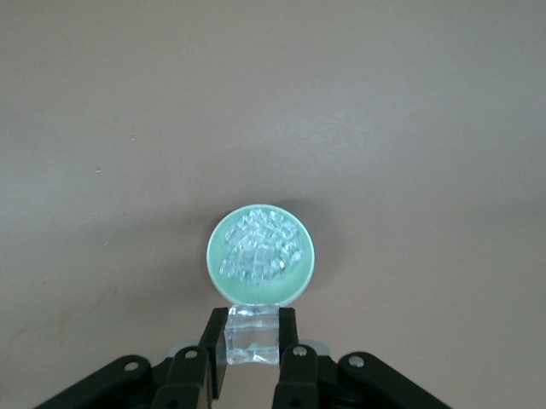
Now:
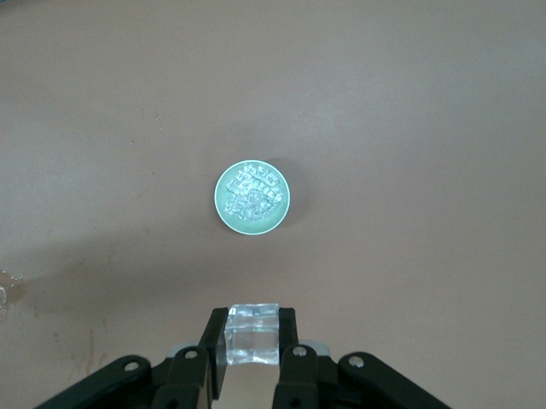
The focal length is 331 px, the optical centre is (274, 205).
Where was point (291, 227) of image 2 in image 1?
[311, 293]
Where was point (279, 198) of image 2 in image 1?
[297, 256]
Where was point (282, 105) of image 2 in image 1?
[306, 127]
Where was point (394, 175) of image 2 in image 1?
[455, 226]
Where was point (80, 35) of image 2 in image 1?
[30, 21]
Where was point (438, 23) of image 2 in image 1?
[527, 21]
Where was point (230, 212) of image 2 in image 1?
[228, 274]
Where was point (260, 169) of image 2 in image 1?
[273, 215]
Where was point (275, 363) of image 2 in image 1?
moved
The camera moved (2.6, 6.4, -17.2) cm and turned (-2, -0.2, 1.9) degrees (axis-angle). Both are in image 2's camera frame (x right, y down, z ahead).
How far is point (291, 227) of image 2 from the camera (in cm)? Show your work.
Same point in image 1: (311, 293)
Lens distortion: small
Without the rotation = (311, 293) rotated by (2, 0.2, -1.9) degrees = (315, 279)
Parallax in y = 279 - 227 = 52 px
Pixels from centre = 279 - 205 = 74 px
Depth = (focal length * move down - pixels from centre * move ahead) / parallax = (331 * 6.4 - 74 * (-17.2)) / 52 = (2118.4 - (-1272.8)) / 52 = 3391.2 / 52 = 65.2 cm
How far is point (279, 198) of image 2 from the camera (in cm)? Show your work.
Same point in image 1: (297, 256)
Lens distortion: small
Without the rotation = (297, 256) rotated by (2, 0.2, -1.9) degrees = (300, 243)
Parallax in y = 243 - 198 = 45 px
Pixels from centre = 243 - 205 = 38 px
Depth = (focal length * move down - pixels from centre * move ahead) / parallax = (331 * 6.4 - 38 * (-17.2)) / 45 = (2118.4 - (-653.6)) / 45 = 2772 / 45 = 61.6 cm
